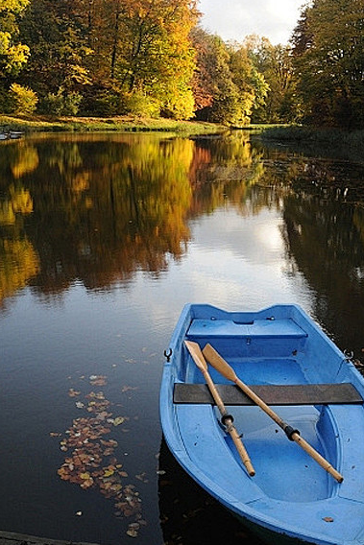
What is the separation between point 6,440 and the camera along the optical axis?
4919 millimetres

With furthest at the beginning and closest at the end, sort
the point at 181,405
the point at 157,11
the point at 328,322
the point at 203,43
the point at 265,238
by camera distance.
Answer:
the point at 203,43, the point at 157,11, the point at 265,238, the point at 328,322, the point at 181,405

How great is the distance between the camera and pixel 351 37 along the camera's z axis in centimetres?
2940

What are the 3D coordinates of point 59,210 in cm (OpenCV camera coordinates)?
(-324, -164, 1476)

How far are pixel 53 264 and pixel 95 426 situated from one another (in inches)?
218

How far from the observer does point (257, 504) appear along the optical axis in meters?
3.26

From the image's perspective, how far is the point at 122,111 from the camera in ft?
168

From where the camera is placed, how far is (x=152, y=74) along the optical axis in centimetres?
5187

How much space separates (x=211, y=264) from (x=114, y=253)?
76.6 inches

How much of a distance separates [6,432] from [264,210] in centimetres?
1189

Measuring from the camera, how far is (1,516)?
4046 millimetres

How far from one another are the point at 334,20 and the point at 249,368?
2954cm

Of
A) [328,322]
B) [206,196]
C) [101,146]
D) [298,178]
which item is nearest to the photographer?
[328,322]

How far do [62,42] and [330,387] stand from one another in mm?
49260

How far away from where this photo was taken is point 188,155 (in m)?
30.2

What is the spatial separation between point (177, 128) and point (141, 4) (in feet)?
36.7

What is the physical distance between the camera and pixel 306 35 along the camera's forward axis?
39.5m

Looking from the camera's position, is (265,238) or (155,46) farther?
(155,46)

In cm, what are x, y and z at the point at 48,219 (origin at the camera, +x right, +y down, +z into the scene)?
(-328, -131, 1377)

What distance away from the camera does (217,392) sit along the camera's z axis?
4.64m

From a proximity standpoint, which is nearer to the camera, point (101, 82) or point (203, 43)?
point (101, 82)

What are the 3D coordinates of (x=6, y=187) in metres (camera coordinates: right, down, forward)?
(-5.56, -2.70, 17.71)

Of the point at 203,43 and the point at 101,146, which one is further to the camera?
the point at 203,43
